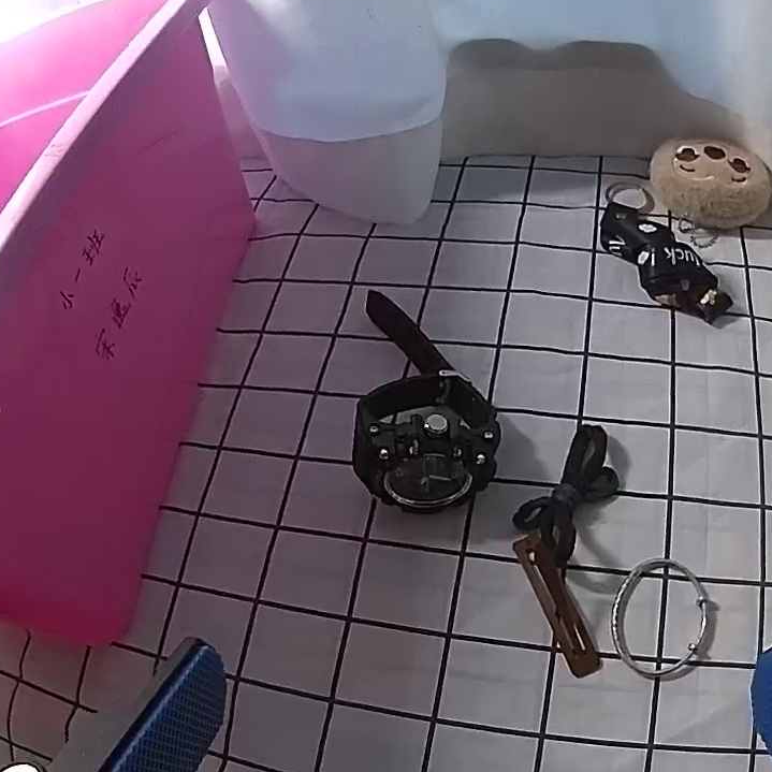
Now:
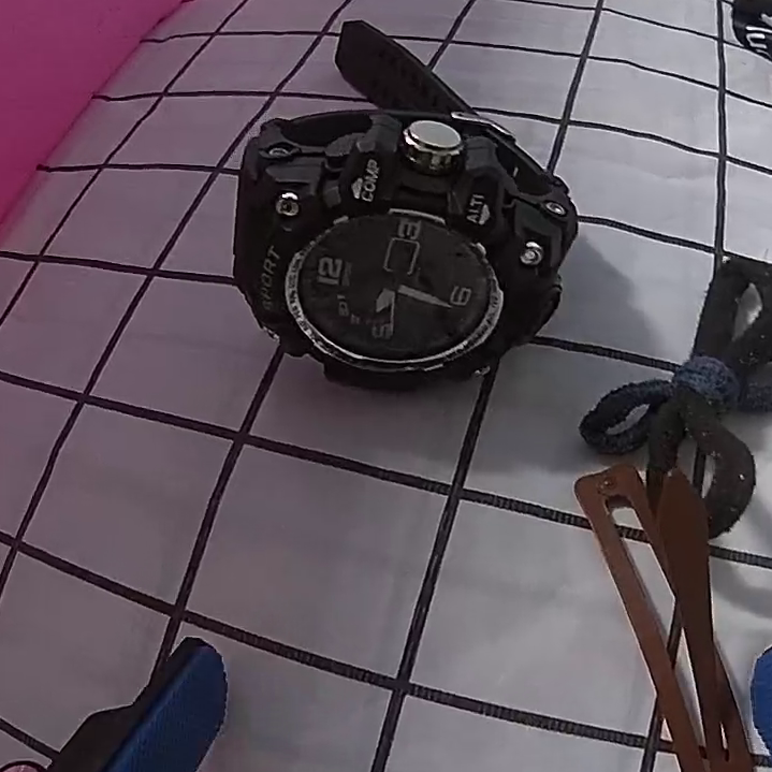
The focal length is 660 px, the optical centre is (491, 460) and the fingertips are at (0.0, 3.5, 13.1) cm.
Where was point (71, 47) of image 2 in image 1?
[200, 305]
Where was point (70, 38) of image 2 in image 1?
[201, 302]
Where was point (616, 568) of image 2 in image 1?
[531, 578]
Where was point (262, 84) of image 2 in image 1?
[326, 327]
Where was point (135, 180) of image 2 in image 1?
[266, 398]
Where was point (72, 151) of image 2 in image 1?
[214, 372]
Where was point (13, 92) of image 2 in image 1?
[182, 349]
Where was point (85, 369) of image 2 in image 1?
[273, 512]
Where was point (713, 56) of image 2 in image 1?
[587, 269]
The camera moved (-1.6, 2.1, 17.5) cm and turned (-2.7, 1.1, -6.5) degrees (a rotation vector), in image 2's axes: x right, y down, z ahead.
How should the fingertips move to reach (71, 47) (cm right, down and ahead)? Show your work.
Same point in image 1: (200, 305)
Lens distortion: too large to triangulate
Depth by eye ≈ 15.6 cm
Right of the camera ≈ -14.1 cm
Down from the camera ≈ -13.9 cm
Offset = (right, down, depth) − fingertips = (-14.1, -13.9, 15.6) − (0.0, 3.5, 13.1) = (-14.1, -17.4, 2.5) cm
Between the fingers? no
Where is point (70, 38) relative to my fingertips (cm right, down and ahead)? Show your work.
Same point in image 1: (201, 302)
Lens distortion: too large to triangulate
Depth by eye ≈ 15.4 cm
Right of the camera ≈ -14.2 cm
Down from the camera ≈ -14.2 cm
Offset = (right, down, depth) − fingertips = (-14.2, -14.2, 15.4) − (0.0, 3.5, 13.1) = (-14.2, -17.7, 2.3) cm
Between the fingers? no
